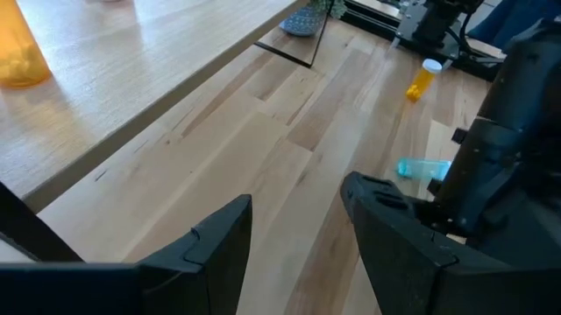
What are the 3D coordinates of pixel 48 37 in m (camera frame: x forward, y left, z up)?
(0.160, 0.133, 0.070)

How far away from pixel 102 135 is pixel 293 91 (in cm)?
31.4

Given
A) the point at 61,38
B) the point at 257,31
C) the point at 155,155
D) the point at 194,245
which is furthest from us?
the point at 155,155

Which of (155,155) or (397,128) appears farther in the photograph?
(397,128)

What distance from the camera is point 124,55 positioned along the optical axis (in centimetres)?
16.4

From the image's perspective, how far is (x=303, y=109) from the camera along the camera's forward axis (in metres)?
0.391

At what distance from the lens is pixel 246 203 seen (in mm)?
95

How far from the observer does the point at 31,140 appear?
0.118 metres

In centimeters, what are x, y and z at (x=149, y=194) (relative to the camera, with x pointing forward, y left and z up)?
(27.0, 12.7, -3.3)

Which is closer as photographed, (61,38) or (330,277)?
(61,38)

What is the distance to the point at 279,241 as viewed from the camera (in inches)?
10.49

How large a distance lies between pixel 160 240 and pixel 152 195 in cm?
4.7

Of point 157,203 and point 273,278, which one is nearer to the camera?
point 273,278

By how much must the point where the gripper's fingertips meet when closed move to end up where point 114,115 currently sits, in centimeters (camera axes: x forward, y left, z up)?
(2.5, 9.0, 4.1)

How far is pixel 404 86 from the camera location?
47.8 centimetres

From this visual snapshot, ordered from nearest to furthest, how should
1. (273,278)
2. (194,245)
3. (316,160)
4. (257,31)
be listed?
1. (194,245)
2. (257,31)
3. (273,278)
4. (316,160)

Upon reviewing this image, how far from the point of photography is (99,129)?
128mm

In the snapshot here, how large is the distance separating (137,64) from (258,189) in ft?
0.562

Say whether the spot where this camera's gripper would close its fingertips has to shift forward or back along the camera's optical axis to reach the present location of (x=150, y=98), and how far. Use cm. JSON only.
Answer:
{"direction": "forward", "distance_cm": 3.6}

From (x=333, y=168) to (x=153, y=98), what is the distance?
23.1cm

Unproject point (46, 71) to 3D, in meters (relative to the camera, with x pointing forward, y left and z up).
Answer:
(0.141, 0.118, 0.045)

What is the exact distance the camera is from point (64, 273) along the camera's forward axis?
0.111 feet

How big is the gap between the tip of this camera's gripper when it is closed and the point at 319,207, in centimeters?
19.2

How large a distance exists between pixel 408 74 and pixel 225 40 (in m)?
0.416

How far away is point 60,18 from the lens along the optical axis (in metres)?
0.173

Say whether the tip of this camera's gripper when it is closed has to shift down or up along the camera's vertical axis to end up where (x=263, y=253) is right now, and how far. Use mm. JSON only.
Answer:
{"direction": "down", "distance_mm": 66}

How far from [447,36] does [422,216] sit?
537 mm
